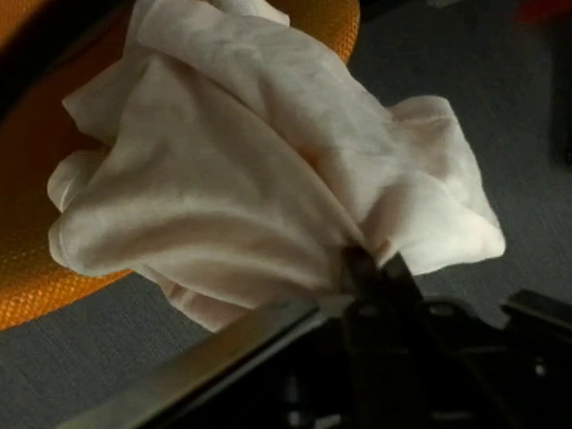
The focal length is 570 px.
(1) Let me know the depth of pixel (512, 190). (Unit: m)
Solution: 1.603 m
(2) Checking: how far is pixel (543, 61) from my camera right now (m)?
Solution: 1.602 m
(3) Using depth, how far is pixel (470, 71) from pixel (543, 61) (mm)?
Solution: 246 mm
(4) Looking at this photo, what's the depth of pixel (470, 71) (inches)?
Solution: 59.9 in
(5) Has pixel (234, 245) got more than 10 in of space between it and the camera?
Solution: no
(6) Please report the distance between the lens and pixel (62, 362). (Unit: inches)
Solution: 47.8 in
